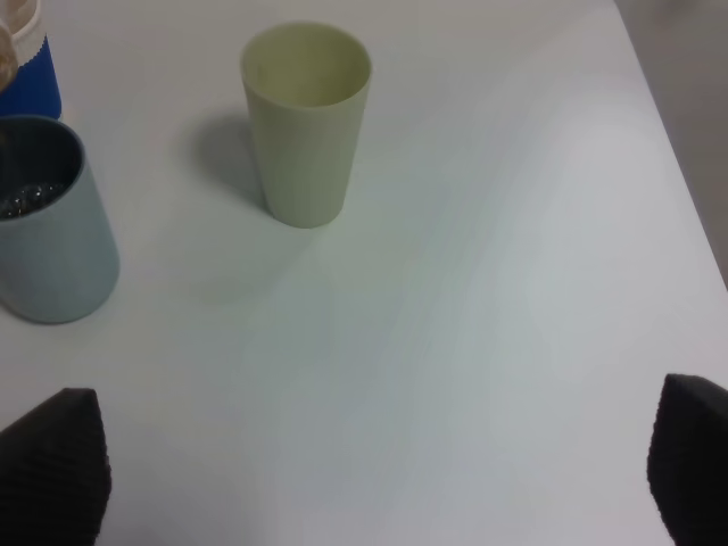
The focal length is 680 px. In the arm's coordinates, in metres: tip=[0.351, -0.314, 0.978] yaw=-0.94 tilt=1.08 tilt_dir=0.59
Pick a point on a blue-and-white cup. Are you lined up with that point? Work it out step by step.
Blue-and-white cup: at (21, 63)
Spot straight below the gripper: below the picture
Gap right in the picture ≈ -0.198 m
Gap up in the picture ≈ 0.311 m
Picture right, in the arm's axes = (cos(yaw), sin(yaw)) = (cos(-0.94), sin(-0.94)) = (0.590, -0.808)
Picture up, in the arm's axes = (-sin(yaw), cos(yaw)) = (0.808, 0.590)
Move = gap right × picture right + gap up × picture up = -0.198 × (0.590, -0.808) + 0.311 × (0.808, 0.590) = (0.134, 0.343) m
Goal = tip + move = (0.351, -0.314) + (0.134, 0.343) = (0.485, 0.029) m
Distance to move = √(0.134² + 0.343²) = 0.368 m
Lined up (within 0.02 m)? 0.368 ≥ 0.02, so no
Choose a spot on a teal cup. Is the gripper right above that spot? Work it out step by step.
Teal cup: at (51, 233)
Spot straight below the gripper: below the picture
Gap right in the picture ≈ -0.140 m
Gap up in the picture ≈ 0.169 m
Picture right, in the arm's axes = (cos(yaw), sin(yaw)) = (cos(-0.94), sin(-0.94)) = (0.590, -0.808)
Picture up, in the arm's axes = (-sin(yaw), cos(yaw)) = (0.808, 0.590)
Move = gap right × picture right + gap up × picture up = -0.140 × (0.590, -0.808) + 0.169 × (0.808, 0.590) = (0.054, 0.213) m
Goal = tip + move = (0.351, -0.314) + (0.054, 0.213) = (0.405, -0.101) m
Distance to move = √(0.054² + 0.213²) = 0.220 m
Lined up (within 0.02 m)? 0.220 ≥ 0.02, so no
